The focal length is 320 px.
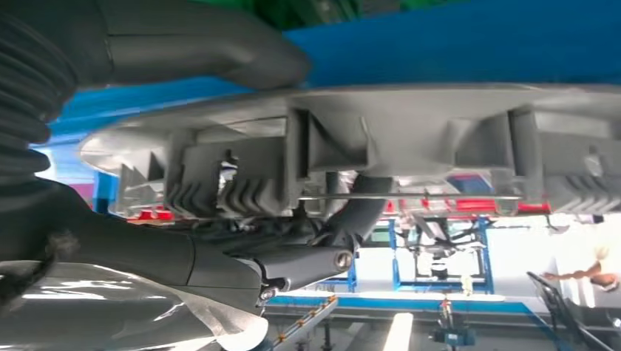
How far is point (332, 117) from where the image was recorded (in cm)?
12.2

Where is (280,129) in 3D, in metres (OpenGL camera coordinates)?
(-0.013, 0.019, -0.135)

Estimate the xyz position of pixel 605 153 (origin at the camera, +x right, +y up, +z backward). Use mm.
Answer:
(113, 9, -121)

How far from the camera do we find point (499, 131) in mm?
117

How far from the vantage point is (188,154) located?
0.143 m

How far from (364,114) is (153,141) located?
10.3cm

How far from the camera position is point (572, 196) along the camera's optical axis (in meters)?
0.112

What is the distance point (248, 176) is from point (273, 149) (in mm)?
15

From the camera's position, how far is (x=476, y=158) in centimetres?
11.8

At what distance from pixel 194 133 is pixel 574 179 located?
0.505 ft

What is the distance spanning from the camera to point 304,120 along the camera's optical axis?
12.4 centimetres

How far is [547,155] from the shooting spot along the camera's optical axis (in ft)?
0.387

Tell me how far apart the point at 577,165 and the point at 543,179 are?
1.9cm

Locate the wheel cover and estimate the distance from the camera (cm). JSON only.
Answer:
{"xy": [412, 140], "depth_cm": 12.1}

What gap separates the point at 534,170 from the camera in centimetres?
11.3
